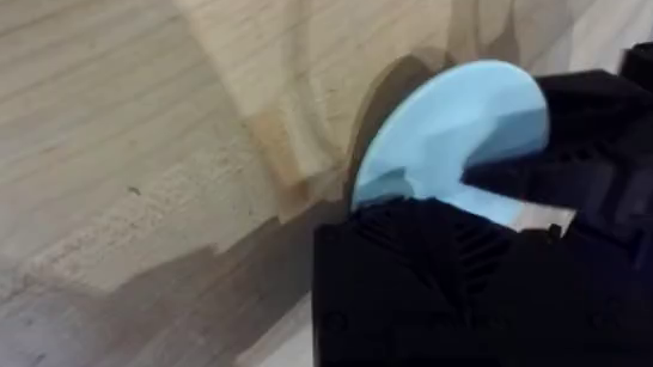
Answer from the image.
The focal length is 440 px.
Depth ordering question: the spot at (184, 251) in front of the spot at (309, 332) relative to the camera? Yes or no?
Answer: yes
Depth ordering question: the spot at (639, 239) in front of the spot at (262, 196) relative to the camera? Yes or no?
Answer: no
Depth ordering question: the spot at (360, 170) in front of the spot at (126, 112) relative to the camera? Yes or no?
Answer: no
